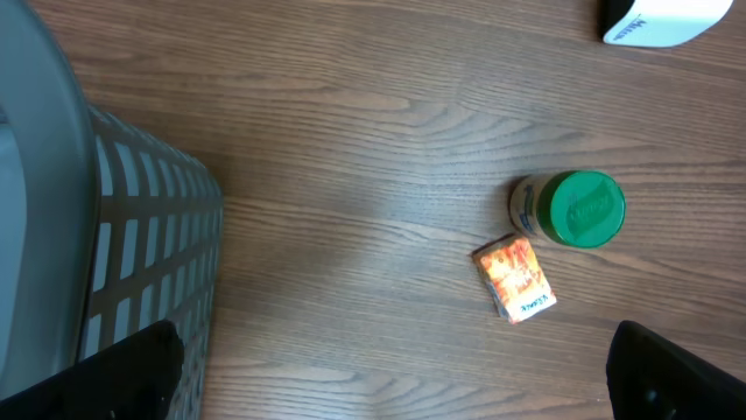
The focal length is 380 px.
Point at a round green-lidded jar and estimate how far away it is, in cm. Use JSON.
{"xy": [568, 204], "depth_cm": 30.9}
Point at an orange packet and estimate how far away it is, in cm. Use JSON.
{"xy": [506, 261], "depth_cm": 36.5}
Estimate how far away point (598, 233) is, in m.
0.312
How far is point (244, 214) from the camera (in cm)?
37.7
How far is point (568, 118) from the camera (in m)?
0.391
